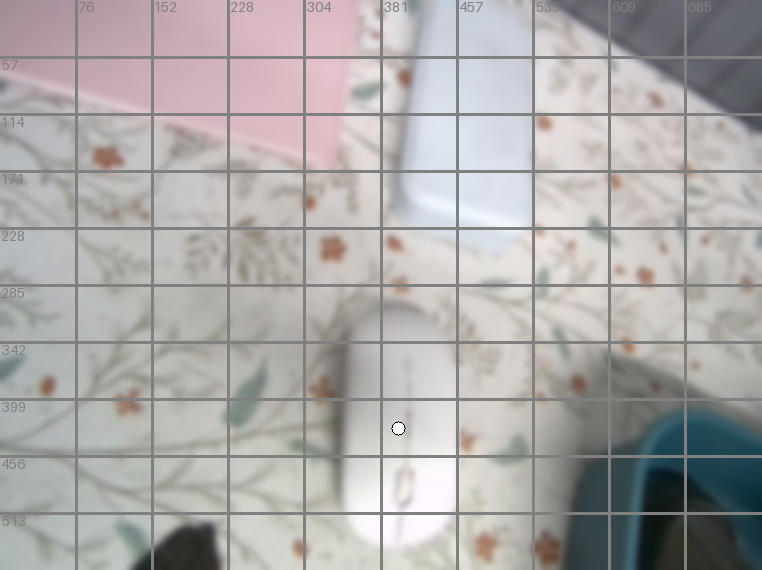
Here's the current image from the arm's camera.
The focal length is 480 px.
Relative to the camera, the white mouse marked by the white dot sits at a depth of 8.9 inches.
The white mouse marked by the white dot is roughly 2.3 inches across.
